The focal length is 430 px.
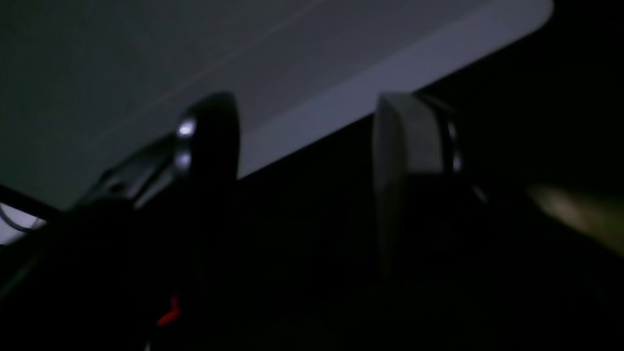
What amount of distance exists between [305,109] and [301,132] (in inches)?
1.20

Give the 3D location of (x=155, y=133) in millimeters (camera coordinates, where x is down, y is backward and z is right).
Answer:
(-48, -479, -176)

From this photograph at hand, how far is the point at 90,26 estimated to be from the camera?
0.38 m

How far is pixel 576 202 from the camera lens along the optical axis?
0.922ft

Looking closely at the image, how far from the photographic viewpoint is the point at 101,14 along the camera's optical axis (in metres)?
0.37

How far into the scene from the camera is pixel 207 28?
39.3cm

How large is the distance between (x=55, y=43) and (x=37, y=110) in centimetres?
8.9

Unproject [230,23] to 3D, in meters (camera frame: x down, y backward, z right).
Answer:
(-0.143, -0.391, -0.076)

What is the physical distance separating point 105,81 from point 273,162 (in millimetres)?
187

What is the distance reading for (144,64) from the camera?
413 millimetres

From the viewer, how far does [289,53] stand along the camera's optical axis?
426 mm

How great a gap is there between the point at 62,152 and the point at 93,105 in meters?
0.08

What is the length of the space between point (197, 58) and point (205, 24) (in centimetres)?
3.8

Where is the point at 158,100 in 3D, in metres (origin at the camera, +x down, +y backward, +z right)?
(-0.080, -0.447, -0.163)

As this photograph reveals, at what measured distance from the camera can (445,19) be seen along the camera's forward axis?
16.40 inches

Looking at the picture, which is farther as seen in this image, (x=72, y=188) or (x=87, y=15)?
(x=72, y=188)

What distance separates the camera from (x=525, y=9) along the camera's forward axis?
376mm

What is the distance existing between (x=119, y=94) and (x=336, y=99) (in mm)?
226

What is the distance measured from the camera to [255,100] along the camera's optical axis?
0.47 meters
